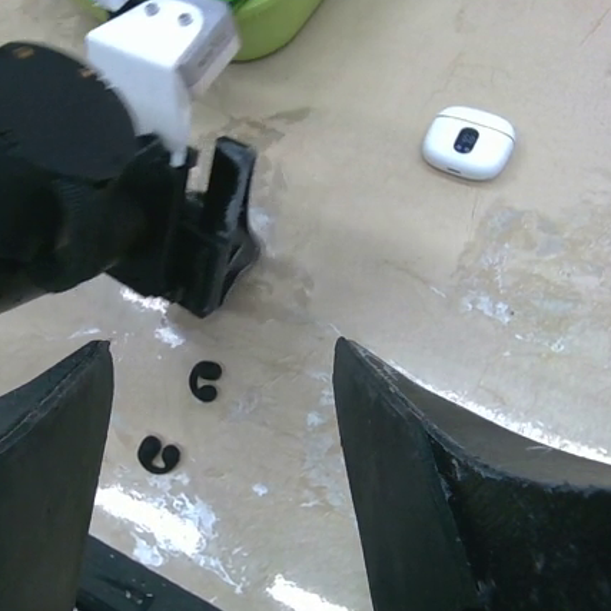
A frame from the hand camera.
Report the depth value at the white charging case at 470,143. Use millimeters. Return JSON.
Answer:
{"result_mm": 357}
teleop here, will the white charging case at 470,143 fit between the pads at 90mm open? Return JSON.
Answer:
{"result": true}
